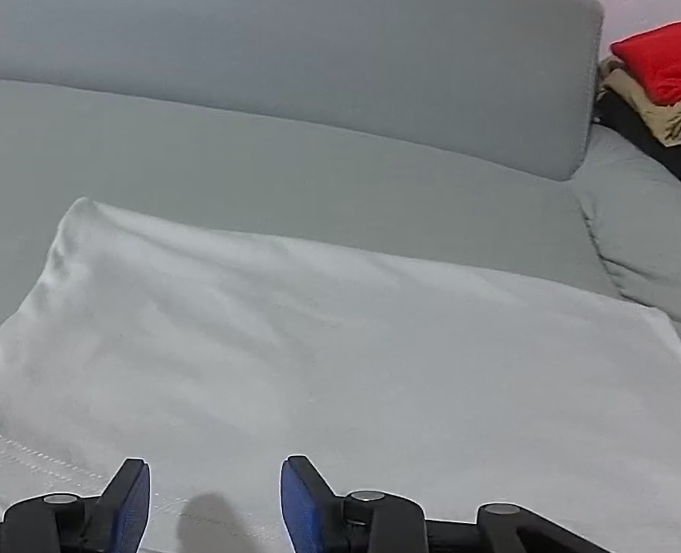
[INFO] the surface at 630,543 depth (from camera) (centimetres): 23.9
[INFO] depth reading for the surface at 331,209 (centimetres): 46.0
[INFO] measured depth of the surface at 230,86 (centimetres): 64.3
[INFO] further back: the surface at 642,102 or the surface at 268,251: surface at 642,102
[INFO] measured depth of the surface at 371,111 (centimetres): 66.5
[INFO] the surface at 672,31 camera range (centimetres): 69.2
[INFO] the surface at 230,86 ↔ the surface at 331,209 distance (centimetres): 26.6
